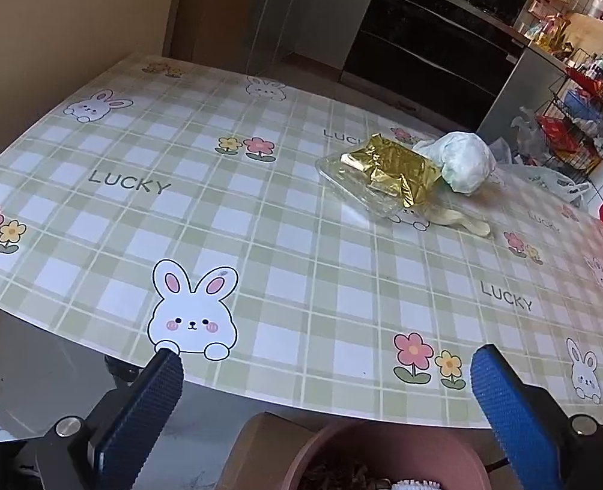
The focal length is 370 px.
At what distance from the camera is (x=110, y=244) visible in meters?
0.304

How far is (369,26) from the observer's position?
5.957 ft

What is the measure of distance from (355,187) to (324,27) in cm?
186.8

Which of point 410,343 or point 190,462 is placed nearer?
point 410,343

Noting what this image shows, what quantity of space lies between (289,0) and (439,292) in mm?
1626

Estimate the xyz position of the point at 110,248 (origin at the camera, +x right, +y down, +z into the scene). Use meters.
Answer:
(-0.170, 0.003, 0.300)

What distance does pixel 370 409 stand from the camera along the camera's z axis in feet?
0.878

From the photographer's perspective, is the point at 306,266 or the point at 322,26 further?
the point at 322,26

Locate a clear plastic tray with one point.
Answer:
(357, 193)

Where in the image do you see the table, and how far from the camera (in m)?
[98, 229], 0.309 m

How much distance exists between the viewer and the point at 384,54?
1.907 meters

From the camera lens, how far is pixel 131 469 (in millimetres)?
72

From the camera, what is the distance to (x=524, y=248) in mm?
509

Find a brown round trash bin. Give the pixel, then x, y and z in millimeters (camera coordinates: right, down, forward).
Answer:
(477, 481), at (210, 291, 347)

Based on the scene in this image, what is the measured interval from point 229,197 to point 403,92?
1.984m

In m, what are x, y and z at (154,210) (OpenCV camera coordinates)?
(-0.146, -0.034, 0.346)

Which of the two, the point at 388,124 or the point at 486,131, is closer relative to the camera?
the point at 388,124

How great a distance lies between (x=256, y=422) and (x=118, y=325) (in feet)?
1.371

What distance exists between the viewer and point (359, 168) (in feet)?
1.476

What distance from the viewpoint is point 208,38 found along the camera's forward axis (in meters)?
0.807
